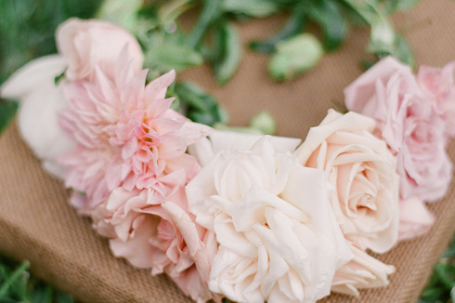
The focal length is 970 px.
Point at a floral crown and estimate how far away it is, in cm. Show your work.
Pixel: (241, 175)
Edge pixels: (22, 138), (438, 197)
Apparent size = √((438 - 22)² + (197 - 138)²) = 420 px
Real size ≈ 20.7 cm
Distance = focal length × real size / apparent size = 970 × 20.7 / 420 = 47.8 cm
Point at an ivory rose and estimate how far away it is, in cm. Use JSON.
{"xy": [267, 230], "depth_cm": 45.1}
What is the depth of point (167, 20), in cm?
60.0
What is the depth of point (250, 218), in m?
0.46
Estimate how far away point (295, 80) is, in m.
0.59
